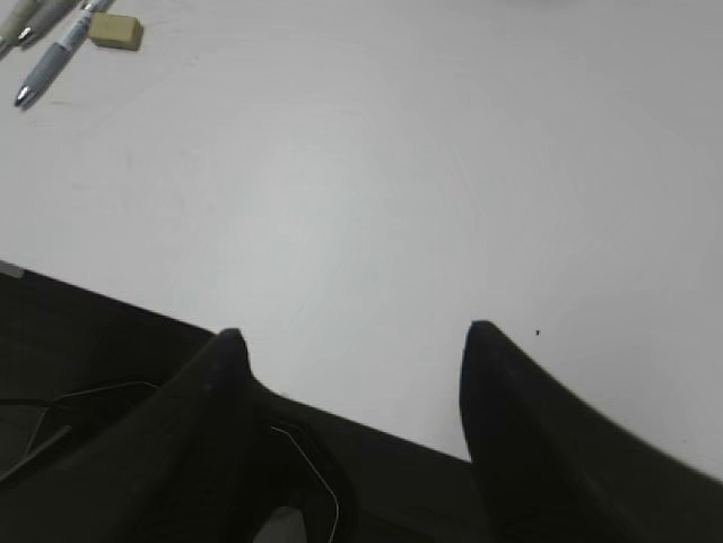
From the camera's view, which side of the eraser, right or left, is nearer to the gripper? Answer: Right.
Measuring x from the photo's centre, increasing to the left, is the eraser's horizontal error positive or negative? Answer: Positive.
